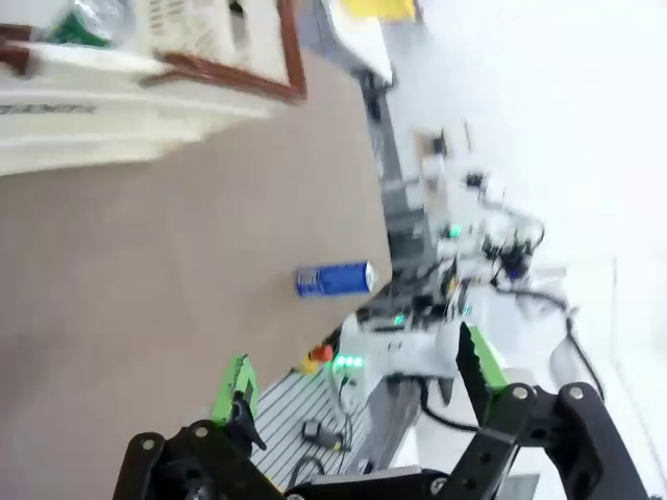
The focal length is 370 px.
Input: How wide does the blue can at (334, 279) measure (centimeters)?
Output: 4.9 centimeters
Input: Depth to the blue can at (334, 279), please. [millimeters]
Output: Roughly 607 millimeters from the viewpoint.
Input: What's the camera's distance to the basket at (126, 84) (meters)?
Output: Close to 0.165 meters.
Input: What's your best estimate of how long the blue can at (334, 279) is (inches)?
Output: Somewhere around 5.3 inches.
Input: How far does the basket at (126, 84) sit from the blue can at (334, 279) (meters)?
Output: I'd say 0.470 meters.
